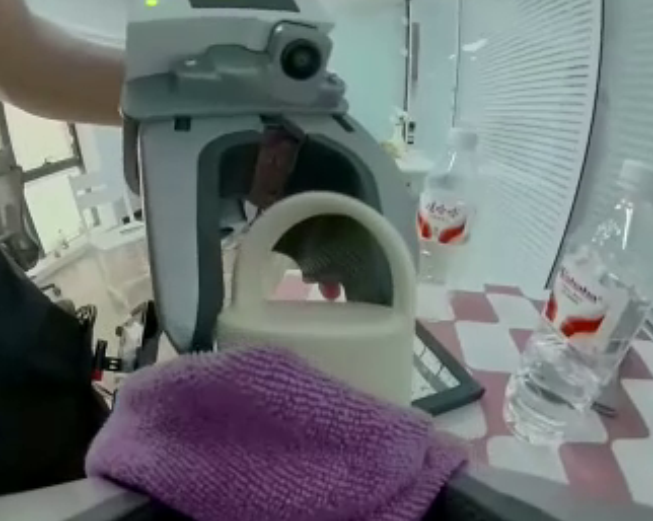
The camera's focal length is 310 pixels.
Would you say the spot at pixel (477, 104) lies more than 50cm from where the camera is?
yes
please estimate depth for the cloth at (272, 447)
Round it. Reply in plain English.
Relative to the camera, the cloth at (272, 447) sits at a depth of 6cm.
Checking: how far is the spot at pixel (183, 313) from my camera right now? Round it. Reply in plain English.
Looking through the camera, the spot at pixel (183, 313) is about 8cm away.
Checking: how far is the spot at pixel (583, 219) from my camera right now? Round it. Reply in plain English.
In this image, the depth of the spot at pixel (583, 219) is roughly 57cm.
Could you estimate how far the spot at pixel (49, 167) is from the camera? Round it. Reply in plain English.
Along the camera's viewing axis, the spot at pixel (49, 167) is 214cm out.
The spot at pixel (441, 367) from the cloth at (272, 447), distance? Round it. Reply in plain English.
A straight line from the spot at pixel (441, 367) to the cloth at (272, 447) would be 27cm long.
